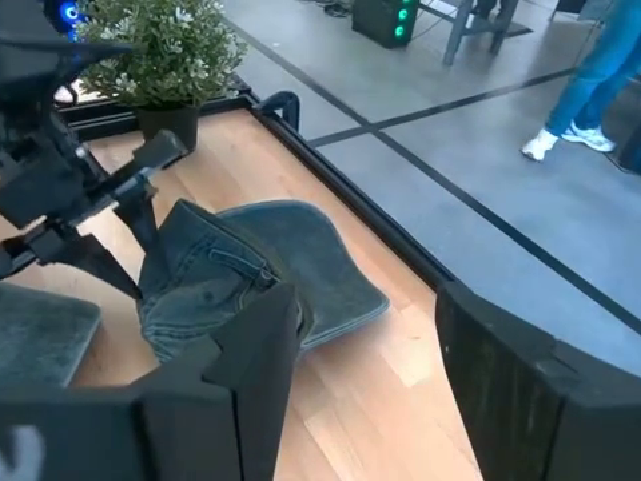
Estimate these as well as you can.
What depth would a depth sensor at the camera report for the spot at (448, 134)? Answer in m.
=> 2.59 m
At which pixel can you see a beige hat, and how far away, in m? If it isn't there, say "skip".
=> skip
